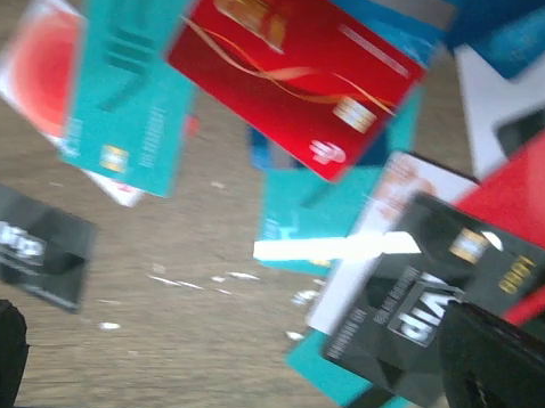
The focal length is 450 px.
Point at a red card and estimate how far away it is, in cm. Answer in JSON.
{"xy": [297, 66], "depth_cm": 16.8}
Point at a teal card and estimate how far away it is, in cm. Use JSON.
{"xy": [131, 100], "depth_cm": 19.0}
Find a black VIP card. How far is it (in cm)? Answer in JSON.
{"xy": [17, 239], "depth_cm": 22.5}
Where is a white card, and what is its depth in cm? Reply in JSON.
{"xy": [494, 99], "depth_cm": 15.8}
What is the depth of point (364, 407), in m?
0.202
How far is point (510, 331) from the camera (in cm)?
7.7
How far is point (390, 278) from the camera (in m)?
0.182
